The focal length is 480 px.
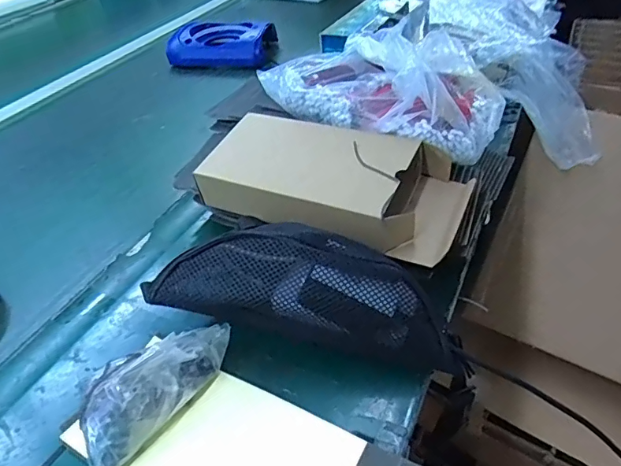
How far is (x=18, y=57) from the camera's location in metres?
1.559

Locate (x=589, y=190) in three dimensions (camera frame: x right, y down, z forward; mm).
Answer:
(427, -66, 735)

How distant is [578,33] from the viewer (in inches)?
42.44

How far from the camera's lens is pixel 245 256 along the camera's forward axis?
44.5 cm

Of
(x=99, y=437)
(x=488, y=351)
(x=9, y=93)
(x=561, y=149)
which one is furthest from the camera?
(x=9, y=93)

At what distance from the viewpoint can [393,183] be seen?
48.1cm

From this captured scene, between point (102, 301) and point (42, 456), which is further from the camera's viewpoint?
point (102, 301)

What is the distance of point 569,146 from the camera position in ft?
2.538

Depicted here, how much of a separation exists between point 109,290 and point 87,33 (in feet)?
4.828

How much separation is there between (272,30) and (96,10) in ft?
3.169

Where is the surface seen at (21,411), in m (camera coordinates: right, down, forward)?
(-0.269, 0.166, 0.446)

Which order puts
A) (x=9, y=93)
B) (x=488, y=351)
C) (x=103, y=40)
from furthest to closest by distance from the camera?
(x=103, y=40) > (x=9, y=93) > (x=488, y=351)

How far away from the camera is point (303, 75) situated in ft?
1.969

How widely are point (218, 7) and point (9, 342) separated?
115.3 centimetres

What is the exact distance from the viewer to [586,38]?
1048mm

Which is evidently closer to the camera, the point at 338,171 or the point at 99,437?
the point at 99,437

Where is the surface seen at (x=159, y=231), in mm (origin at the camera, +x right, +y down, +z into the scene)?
(-198, -3, 628)

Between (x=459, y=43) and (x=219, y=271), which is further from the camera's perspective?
(x=459, y=43)

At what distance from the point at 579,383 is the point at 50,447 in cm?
79.7

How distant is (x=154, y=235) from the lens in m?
0.622

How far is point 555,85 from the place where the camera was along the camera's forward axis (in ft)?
2.276

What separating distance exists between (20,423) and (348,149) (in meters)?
0.415

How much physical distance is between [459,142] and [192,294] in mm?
318
